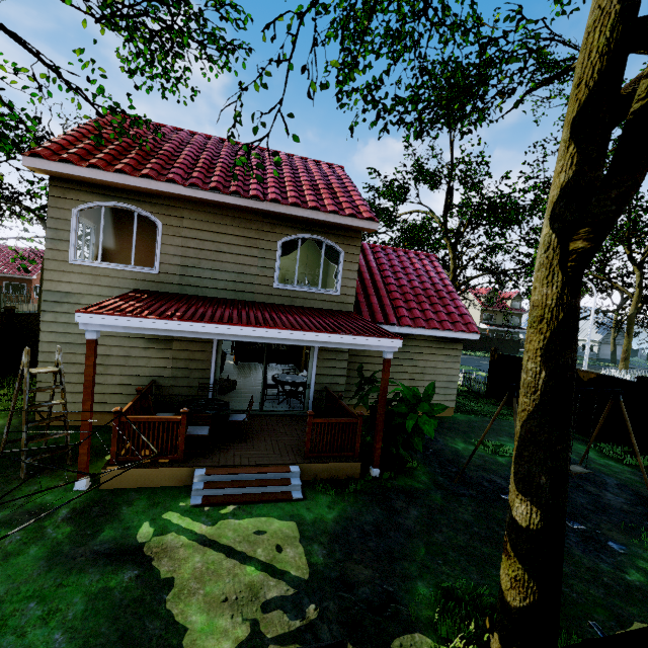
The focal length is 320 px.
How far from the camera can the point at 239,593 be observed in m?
4.03

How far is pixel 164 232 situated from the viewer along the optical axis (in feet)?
27.7

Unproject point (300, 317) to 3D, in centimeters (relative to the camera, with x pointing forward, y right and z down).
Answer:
(766, -56, -16)

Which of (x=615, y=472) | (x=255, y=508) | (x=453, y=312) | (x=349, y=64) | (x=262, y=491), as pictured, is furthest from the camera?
(x=453, y=312)

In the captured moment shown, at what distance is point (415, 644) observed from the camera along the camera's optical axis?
3639 mm

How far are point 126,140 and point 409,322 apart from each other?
10.2 m

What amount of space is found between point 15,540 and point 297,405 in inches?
276

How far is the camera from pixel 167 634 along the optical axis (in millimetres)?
3469

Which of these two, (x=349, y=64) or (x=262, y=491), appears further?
(x=349, y=64)

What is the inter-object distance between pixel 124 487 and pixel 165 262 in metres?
5.29

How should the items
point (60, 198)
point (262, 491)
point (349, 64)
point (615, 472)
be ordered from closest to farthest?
point (262, 491), point (349, 64), point (60, 198), point (615, 472)

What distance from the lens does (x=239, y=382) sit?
12.8 metres

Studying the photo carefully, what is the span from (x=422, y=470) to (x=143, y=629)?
6130 mm

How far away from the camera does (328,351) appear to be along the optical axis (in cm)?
988

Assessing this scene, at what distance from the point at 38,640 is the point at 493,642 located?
4.67 meters

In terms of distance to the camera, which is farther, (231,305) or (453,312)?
(453,312)

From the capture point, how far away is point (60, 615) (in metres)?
3.55

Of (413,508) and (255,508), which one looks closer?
(255,508)

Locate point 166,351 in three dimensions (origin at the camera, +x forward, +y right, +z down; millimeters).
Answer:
(8672, -4214, 745)

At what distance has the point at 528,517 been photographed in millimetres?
3021

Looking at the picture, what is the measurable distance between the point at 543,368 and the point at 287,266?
33.9ft

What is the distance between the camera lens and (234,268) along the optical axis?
8969mm

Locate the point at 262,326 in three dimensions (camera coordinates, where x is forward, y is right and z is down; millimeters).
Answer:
(6133, -1159, 48)
